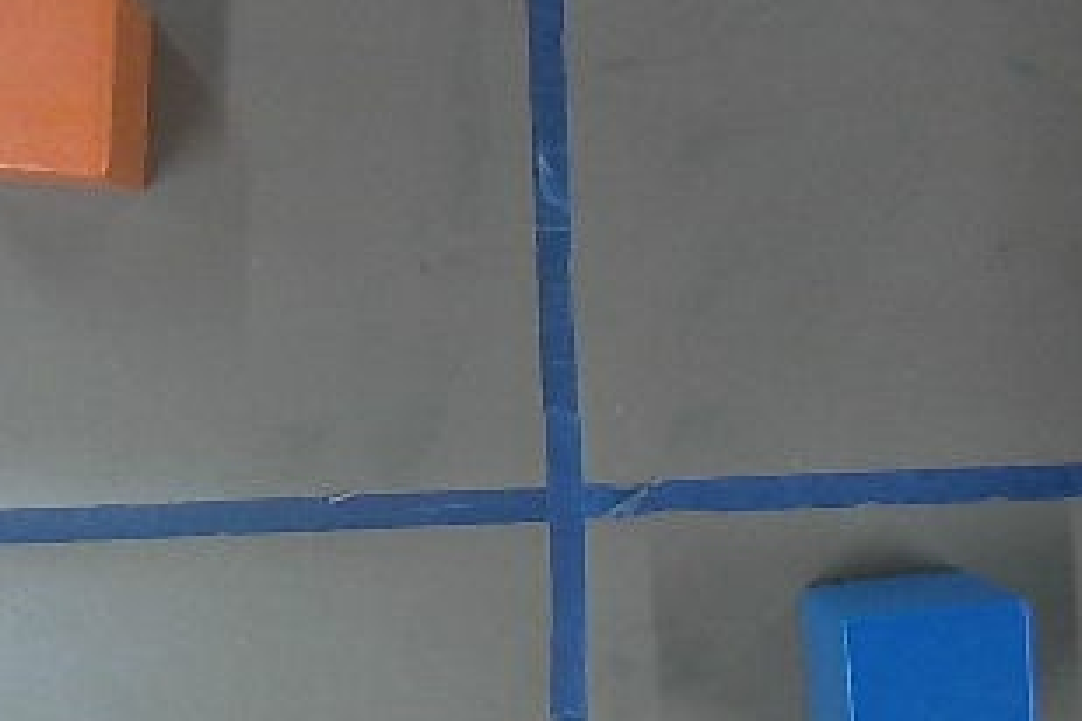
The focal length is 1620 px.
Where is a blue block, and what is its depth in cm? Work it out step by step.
Position in the image: (919, 663)
Opposite edges: (811, 692), (1031, 675)
Apparent span = √((1031 - 811)² + (692 - 675)²) = 221 px
Actual span ≈ 5.8 cm
Depth = focal length · actual span / apparent span = 1620 · 5.8 / 221 = 42.5 cm
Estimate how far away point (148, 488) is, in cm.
46.1
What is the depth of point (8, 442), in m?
0.46
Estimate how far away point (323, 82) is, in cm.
44.5
